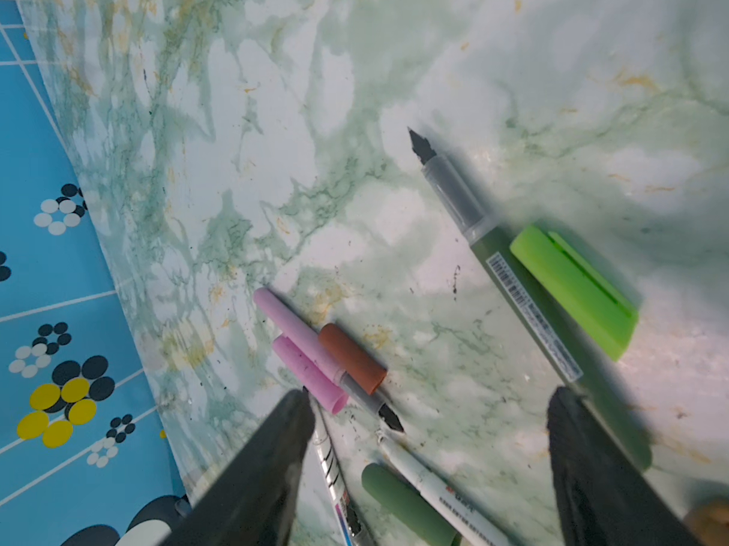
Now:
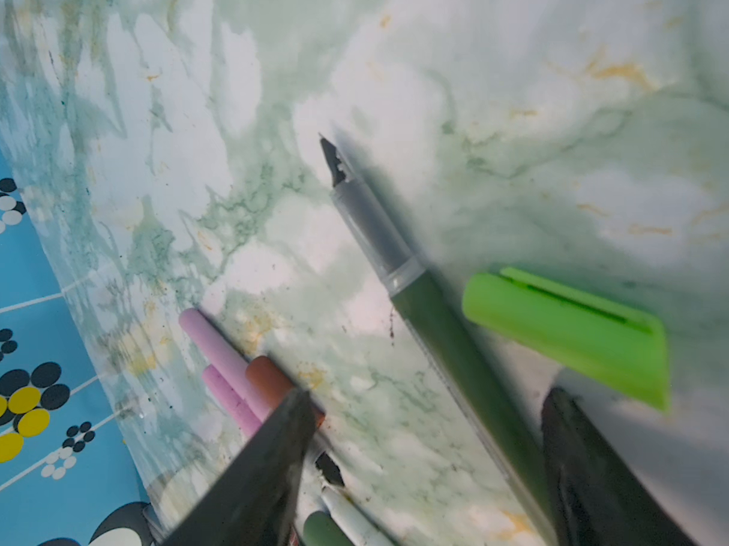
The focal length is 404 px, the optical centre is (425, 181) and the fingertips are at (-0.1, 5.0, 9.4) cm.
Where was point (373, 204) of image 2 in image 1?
[455, 176]
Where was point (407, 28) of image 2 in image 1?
[481, 51]
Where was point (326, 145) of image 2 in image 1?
[413, 135]
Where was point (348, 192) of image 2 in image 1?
[436, 166]
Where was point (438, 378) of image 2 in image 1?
[495, 321]
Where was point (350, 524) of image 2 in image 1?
[406, 466]
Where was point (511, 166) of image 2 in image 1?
[559, 149]
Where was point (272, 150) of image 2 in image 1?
[358, 145]
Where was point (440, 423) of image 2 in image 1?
[493, 362]
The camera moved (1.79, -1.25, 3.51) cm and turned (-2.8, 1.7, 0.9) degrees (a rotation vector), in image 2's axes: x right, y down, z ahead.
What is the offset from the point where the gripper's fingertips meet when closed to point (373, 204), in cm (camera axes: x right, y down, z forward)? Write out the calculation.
Same point in image 1: (455, 176)
Lens distortion: small
Without the rotation = (455, 176) rotated by (2.8, -1.7, -0.9) degrees = (443, 156)
Parallax in x = 443 - 373 = 70 px
Pixels from centre = 443 - 425 = 18 px
Depth = (focal length * move right - pixels from centre * move ahead) / parallax = (404 * 1.79 - 18 * 3.51) / 70 = (723.16 - 63.18) / 70 = 659.98 / 70 = 9.4 cm
Right of the camera = (x - centre x) * depth / focal length = (373 - 425) * 9.4 / 404 = -1.2 cm
Down from the camera = (y - centre y) * depth / focal length = (204 - 181) * 9.4 / 404 = 0.5 cm
Offset = (right, down, depth) - fingertips = (-1.2, 0.5, 9.4) - (-0.1, 5.0, 9.4) = (-1.1, -4.5, 0.0) cm
If I closed now, would that point be between the fingertips? no
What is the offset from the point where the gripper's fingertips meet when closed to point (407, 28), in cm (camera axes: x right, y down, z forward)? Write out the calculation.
Same point in image 1: (481, 51)
Lens distortion: small
Without the rotation = (481, 51) rotated by (2.8, -1.7, -0.9) degrees = (467, 29)
Parallax in x = 467 - 407 = 60 px
Pixels from centre = 467 - 425 = 42 px
Depth = (focal length * move right - pixels from centre * move ahead) / parallax = (404 * 1.79 - 42 * 3.51) / 60 = (723.16 - 147.42) / 60 = 575.74 / 60 = 9.6 cm
Right of the camera: about -0.4 cm
Down from the camera: about -3.4 cm
Offset = (right, down, depth) - fingertips = (-0.4, -3.4, 9.6) - (-0.1, 5.0, 9.4) = (-0.3, -8.4, 0.2) cm
If I closed now, would that point be between the fingertips? no
